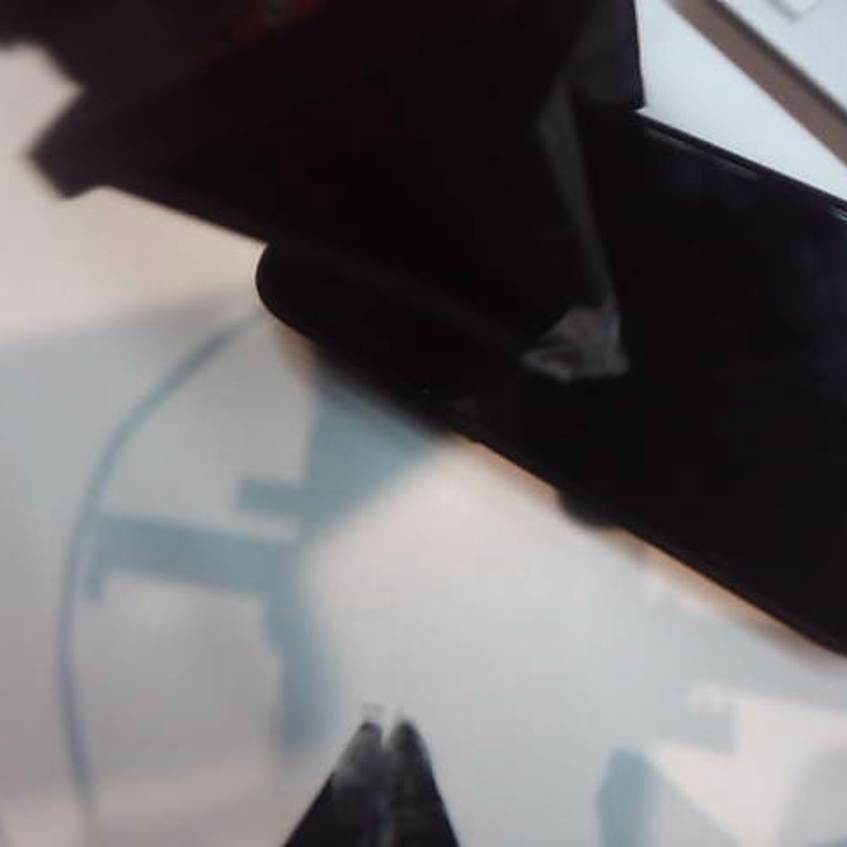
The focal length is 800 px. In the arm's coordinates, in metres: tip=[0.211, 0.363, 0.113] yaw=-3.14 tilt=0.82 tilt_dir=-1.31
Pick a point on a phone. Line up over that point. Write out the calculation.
Phone: pixel (800, 443)
Where the gripper would land: (519, 680)
Gap right in the picture: about 0.059 m
Gap up in the picture: about 0.048 m
Picture right, in the arm's axes = (cos(yaw), sin(yaw)) = (cos(-3.14), sin(-3.14)) = (-1.000, -0.002)
Picture up, in the arm's axes = (-sin(yaw), cos(yaw)) = (0.002, -1.000)
Move = gap right * picture right + gap up * picture up = 0.059 * (-1.000, -0.002) + 0.048 * (0.002, -1.000) = (-0.059, -0.048) m
Goal = tip + move = (0.211, 0.363) + (-0.059, -0.048) = (0.152, 0.315) m
Distance to move = sqrt((-0.059)^2 + (-0.048)^2) = 0.076 m
Lined up before the move (within 0.02 m)? 0.076 >= 0.02, so no
